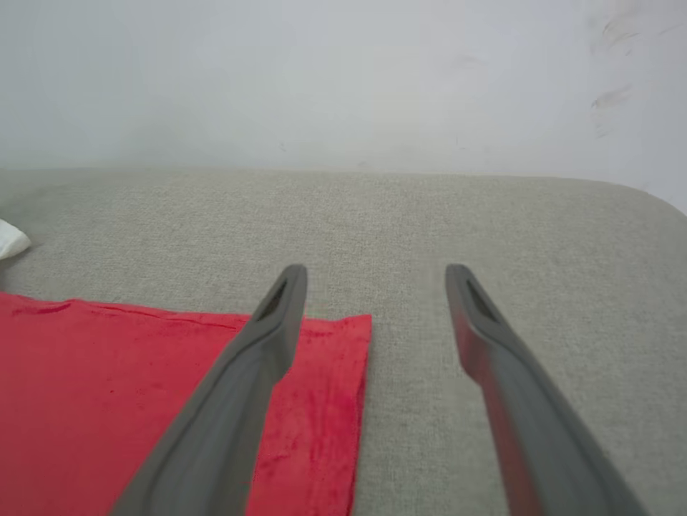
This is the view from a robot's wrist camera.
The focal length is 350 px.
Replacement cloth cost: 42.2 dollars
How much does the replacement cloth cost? The replacement cloth costs 42.2 dollars.
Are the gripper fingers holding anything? No, nothing.
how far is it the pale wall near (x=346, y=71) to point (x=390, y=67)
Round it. Roughly 0.06 m.
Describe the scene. Two dark gripper fingers reach over a grey, fabric-like surface with a red cloth lying on the left. A pale wall with a few smudges rises behind it. Part of a white object shows at the left edge.
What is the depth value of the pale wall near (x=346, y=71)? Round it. About 0.48 m from the camera.
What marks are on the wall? It has some faint brownish smudges and scuffs, mostly at the upper right.
